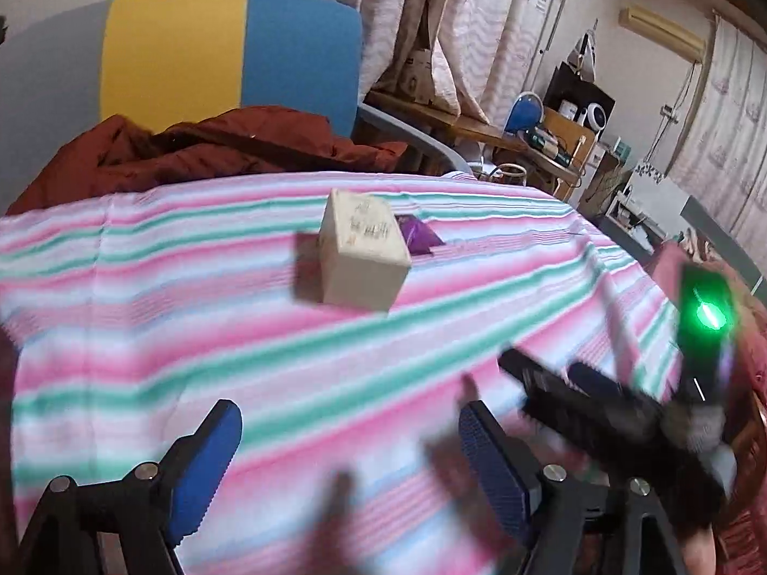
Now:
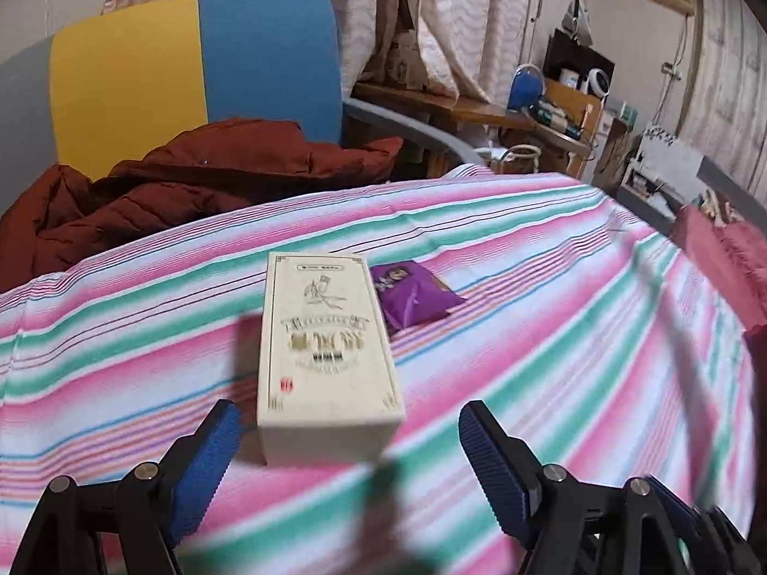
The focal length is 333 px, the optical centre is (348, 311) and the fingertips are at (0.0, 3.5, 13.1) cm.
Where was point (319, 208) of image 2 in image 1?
[346, 181]
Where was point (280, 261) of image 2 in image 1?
[340, 192]
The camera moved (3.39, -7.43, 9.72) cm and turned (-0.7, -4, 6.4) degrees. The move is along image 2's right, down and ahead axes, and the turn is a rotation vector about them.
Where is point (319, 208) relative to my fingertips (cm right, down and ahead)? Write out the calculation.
Match in image 1: (346, 181)
Lens distortion: small
Without the rotation = (346, 181) rotated by (0.7, 4, -6.4) degrees = (354, 176)
Shift in x = 354 - 319 = 35 px
Pixels from centre = 354 - 348 = 6 px
Depth = (focal length × move right - pixels from centre × move ahead) / shift = (333 × 3.39 - 6 × 9.72) / 35 = (1128.87 - 58.32) / 35 = 1070.55 / 35 = 30.6 cm
Right of the camera ≈ -2.8 cm
Down from the camera ≈ -9.8 cm
From the fingertips = (right, down, depth) - fingertips = (-2.8, -9.8, 30.6) - (0.0, 3.5, 13.1) = (-2.8, -13.3, 17.5) cm
Would closing now pinch that exact spot? no
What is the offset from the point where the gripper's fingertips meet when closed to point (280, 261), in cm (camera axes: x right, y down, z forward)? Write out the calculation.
Match in image 1: (340, 192)
Lens distortion: too large to triangulate
Depth ≈ 16.2 cm
Right of the camera = (x - centre x) × depth / focal length = (280 - 348) × 16.2 / 333 = -3.3 cm
Down from the camera = (y - centre y) × depth / focal length = (261 - 311) × 16.2 / 333 = -2.4 cm
From the fingertips = (right, down, depth) - fingertips = (-3.3, -2.4, 16.2) - (0.0, 3.5, 13.1) = (-3.3, -5.9, 3.1) cm
Would closing now pinch that exact spot? no
